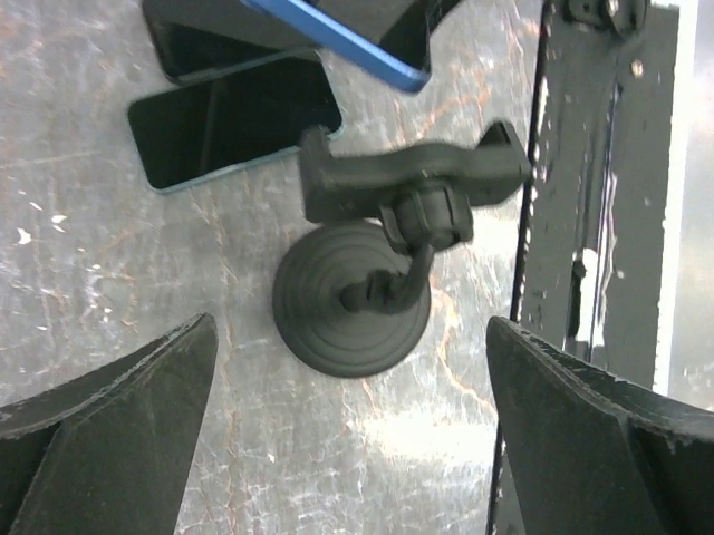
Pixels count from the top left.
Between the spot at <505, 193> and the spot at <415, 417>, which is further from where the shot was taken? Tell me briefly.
The spot at <415, 417>, by depth.
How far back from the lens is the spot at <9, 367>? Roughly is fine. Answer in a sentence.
Its depth is about 13 inches.
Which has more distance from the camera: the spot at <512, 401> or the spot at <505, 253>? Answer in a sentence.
The spot at <505, 253> sits farther back.
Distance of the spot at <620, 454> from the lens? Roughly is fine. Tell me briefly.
About 3 inches.
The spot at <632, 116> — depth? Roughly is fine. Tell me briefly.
Roughly 15 inches from the viewpoint.
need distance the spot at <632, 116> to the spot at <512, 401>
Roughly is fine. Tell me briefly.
roughly 14 inches
